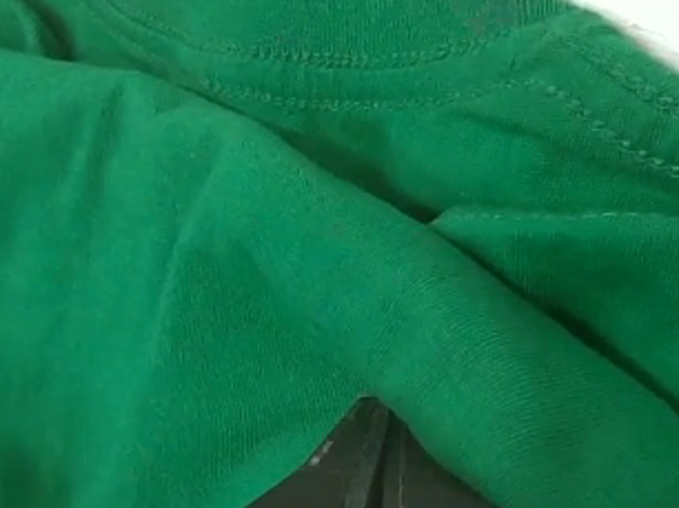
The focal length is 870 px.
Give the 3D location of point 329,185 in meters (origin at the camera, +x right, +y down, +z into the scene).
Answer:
(-0.001, -0.012, 0.154)

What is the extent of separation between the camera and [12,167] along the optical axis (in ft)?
0.722

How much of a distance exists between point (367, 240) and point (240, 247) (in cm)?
3.1

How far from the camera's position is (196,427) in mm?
184

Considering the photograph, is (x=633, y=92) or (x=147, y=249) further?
(x=147, y=249)

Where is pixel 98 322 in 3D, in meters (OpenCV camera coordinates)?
(-0.058, 0.017, 0.216)

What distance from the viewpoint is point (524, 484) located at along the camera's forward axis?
4.38 inches

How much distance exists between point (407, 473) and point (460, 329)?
0.092ft

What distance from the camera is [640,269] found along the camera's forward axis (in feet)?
0.390

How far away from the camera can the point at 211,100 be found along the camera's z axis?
182 mm

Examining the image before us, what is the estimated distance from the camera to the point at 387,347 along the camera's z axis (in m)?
0.137

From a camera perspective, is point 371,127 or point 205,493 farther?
point 205,493

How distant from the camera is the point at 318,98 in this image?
16.3 cm

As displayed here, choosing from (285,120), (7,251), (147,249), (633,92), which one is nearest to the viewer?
(633,92)

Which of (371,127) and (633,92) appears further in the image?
(371,127)

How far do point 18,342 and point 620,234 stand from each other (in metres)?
0.181

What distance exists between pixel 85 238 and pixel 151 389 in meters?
0.044

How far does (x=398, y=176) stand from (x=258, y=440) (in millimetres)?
61

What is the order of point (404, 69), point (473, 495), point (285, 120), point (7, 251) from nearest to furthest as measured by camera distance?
point (473, 495)
point (404, 69)
point (285, 120)
point (7, 251)

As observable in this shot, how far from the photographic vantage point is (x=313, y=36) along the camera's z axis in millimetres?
163

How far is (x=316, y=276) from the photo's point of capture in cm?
15.1

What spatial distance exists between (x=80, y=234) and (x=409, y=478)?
0.433 ft

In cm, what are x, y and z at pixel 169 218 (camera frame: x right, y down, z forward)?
(-3.4, -0.7, 18.4)
